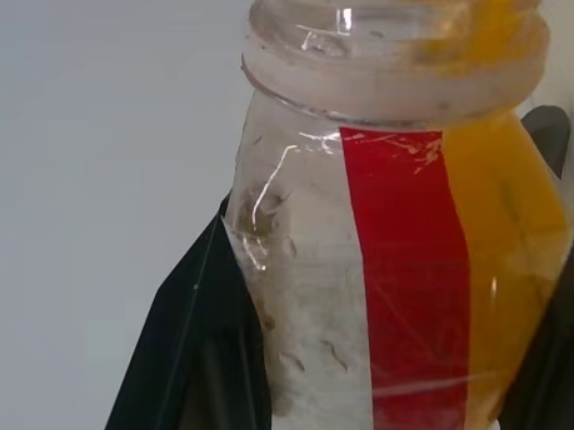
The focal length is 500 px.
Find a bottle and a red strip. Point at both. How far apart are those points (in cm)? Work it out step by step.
Bottle: pixel (445, 258), depth ~ 6.0 cm
Red strip: pixel (402, 328), depth ~ 6.2 cm
Gap in the image plane ~ 1.1 cm
Depth gap = 6.2 - 6.0 = 0.2 cm
Total distance = sqrt(gap in the image plane**2 + depth gap**2) = sqrt(1.1**2 + 0.2**2) = 1.1 cm
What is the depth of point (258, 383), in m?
0.07
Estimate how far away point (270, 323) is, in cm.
6.7
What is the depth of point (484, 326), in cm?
6.2
